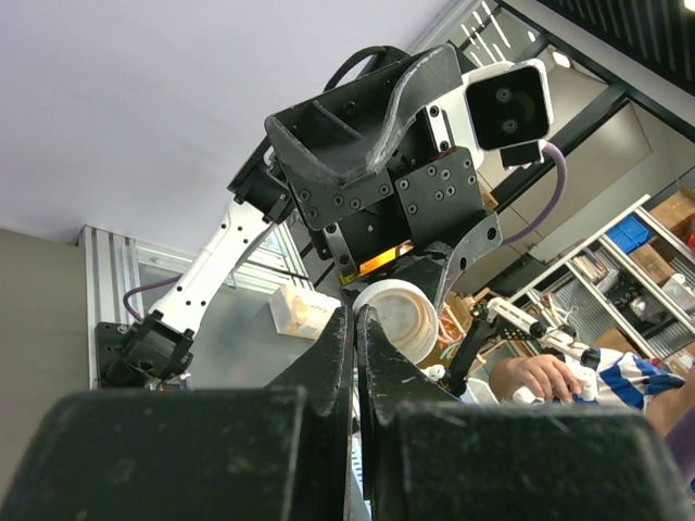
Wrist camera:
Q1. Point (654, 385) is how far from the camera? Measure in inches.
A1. Roughly 40 inches from the viewpoint.

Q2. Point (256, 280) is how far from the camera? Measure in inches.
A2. Roughly 40 inches from the viewpoint.

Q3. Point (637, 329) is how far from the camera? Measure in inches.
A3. Roughly 128 inches from the viewpoint.

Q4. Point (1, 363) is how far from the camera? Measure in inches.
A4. Roughly 21 inches from the viewpoint.

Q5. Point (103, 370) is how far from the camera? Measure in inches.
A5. Roughly 23 inches from the viewpoint.

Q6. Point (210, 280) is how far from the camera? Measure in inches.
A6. Roughly 22 inches from the viewpoint.

